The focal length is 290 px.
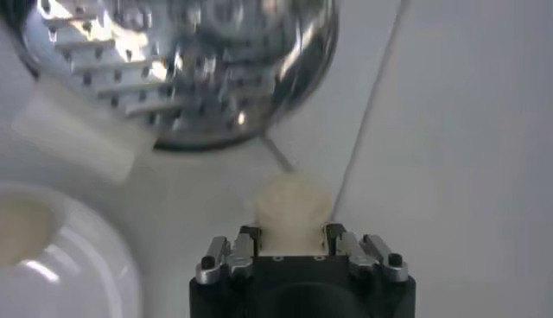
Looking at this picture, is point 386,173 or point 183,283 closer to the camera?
point 183,283

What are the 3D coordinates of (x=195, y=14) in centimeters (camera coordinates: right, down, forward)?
(-8.8, -15.6, 29.9)

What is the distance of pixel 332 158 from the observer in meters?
0.521

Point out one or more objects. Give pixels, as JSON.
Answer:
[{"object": "baozi", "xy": [292, 207]}]

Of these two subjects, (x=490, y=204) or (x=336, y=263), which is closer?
(x=336, y=263)

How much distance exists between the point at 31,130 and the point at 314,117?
40.2 centimetres

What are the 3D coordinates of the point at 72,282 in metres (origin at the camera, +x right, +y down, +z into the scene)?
(-0.242, 0.140, 0.331)

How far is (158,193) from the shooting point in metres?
0.394

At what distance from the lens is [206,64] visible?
11.85 inches

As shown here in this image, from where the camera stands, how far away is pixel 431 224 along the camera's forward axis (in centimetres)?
58.8

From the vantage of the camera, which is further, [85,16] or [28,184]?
[28,184]

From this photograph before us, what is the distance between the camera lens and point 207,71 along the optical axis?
0.301 meters

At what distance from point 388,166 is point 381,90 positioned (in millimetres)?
155

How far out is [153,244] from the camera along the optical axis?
38.2cm

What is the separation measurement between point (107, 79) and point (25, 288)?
10.01 inches

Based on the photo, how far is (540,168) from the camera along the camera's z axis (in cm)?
76.5

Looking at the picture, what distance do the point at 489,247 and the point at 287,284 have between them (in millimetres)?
703

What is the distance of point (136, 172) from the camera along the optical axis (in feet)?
1.268
